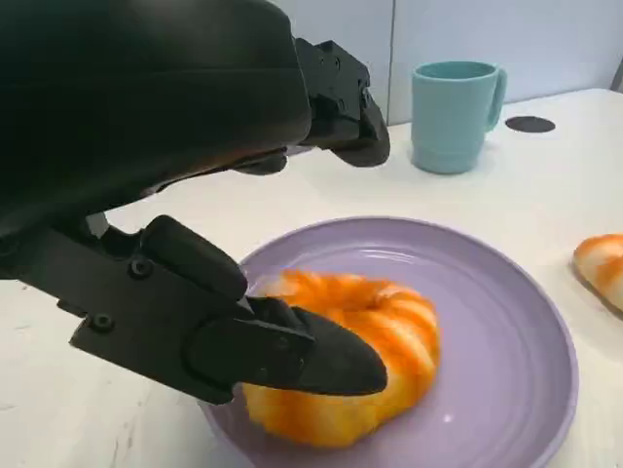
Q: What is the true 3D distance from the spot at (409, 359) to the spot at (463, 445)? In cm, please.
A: About 4.7 cm.
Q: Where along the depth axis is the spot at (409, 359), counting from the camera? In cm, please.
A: Somewhere near 18.7 cm.
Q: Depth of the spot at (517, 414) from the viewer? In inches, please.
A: Approximately 7.3 in.
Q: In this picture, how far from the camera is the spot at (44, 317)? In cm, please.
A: Approximately 28.5 cm.
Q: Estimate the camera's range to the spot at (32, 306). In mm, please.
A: Around 295 mm.
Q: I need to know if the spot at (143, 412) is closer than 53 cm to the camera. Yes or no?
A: Yes.
